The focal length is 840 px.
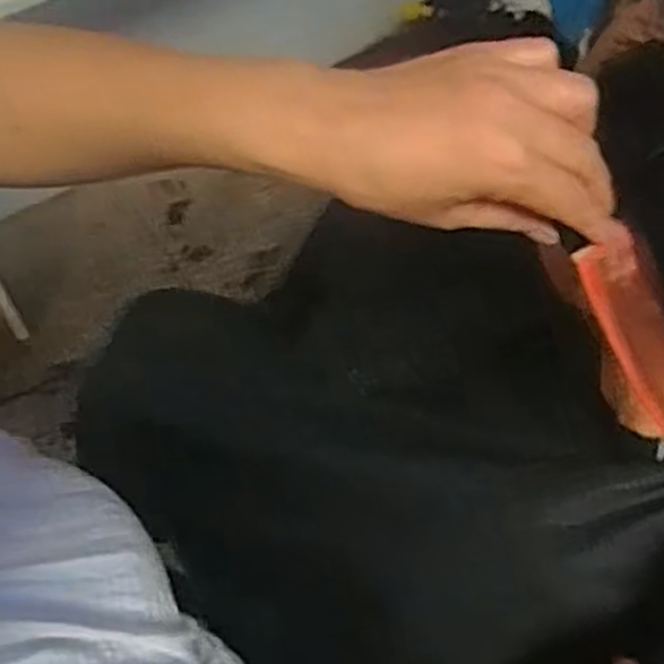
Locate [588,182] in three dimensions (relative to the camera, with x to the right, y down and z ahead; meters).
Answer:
(0.105, -0.061, 0.340)

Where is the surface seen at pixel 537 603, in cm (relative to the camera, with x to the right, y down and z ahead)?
(10.9, 14.3, 44.9)

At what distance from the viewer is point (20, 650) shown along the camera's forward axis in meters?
0.248

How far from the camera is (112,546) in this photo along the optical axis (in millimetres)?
309

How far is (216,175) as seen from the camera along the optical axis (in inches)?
67.45

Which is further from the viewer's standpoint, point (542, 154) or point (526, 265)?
point (526, 265)

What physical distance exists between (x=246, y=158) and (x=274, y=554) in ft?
1.017

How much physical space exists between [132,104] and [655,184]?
0.716 feet

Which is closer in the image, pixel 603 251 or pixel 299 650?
pixel 603 251

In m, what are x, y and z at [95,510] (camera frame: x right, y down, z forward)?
(-0.087, 0.066, 0.316)

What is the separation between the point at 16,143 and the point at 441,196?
0.187 metres

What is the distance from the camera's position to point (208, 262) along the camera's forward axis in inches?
64.13

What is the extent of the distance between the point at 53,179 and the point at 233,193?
1.340 meters

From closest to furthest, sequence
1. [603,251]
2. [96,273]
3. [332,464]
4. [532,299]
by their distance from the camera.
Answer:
[603,251] → [332,464] → [532,299] → [96,273]

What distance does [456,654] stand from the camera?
494 mm

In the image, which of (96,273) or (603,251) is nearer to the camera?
(603,251)

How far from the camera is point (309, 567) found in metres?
0.556

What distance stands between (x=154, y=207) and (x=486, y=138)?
1426mm

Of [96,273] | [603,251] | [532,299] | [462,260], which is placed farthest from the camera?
[96,273]

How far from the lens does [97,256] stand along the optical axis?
1.601m

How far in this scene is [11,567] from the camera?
266mm

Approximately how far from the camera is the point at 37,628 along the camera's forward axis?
10.16 inches

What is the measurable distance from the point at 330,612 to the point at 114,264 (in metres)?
1.161
